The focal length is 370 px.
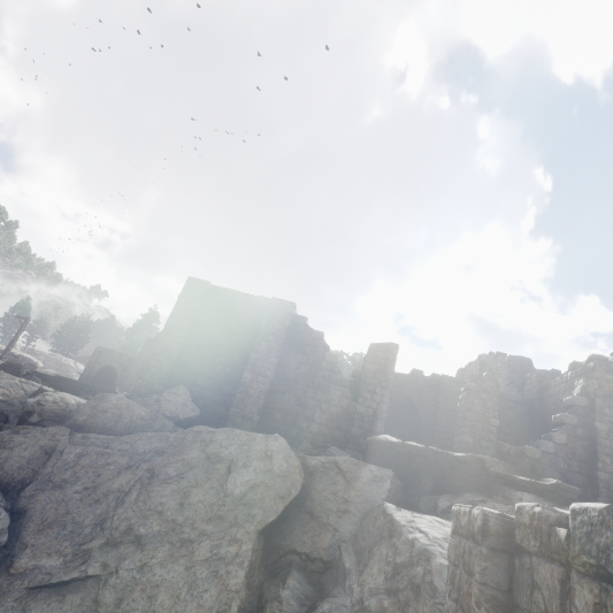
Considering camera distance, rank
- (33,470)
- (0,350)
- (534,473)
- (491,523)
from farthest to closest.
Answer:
(0,350) > (534,473) > (33,470) > (491,523)

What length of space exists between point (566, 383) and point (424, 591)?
16.9 metres

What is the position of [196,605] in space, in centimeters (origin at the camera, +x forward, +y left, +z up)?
(841, 246, -669)

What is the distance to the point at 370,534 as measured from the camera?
9244mm

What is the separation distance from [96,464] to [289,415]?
25.0ft

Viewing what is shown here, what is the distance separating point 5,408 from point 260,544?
13769 mm

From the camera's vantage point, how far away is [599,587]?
2.50 meters

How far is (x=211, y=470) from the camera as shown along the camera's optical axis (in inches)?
444

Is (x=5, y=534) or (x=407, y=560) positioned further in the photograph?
(x=5, y=534)

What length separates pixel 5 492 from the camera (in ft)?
38.0

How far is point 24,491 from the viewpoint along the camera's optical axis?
11350 mm

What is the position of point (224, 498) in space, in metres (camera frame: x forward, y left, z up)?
(10.47, 2.28, -5.40)

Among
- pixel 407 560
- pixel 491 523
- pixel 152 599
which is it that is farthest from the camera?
pixel 152 599

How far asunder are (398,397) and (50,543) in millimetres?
16995

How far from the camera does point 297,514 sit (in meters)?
10.5

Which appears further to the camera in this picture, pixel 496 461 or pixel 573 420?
pixel 573 420

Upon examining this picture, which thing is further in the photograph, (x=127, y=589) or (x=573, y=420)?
(x=573, y=420)

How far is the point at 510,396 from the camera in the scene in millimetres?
21578

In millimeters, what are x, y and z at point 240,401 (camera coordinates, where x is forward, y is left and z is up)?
(16655, 2936, -4319)

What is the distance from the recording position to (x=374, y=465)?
12642 mm

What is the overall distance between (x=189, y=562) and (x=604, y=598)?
9.32 m

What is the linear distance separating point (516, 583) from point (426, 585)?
12.9 feet

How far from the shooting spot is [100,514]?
10530 mm
